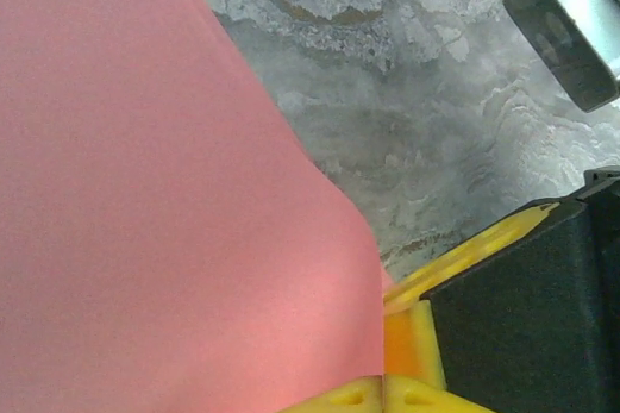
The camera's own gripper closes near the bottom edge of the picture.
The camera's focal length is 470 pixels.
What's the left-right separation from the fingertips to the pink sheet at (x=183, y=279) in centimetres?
left: 4.5 centimeters

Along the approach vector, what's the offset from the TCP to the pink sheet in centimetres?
about 2.1 centimeters

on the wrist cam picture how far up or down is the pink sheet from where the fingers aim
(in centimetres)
up: 1.5 centimeters

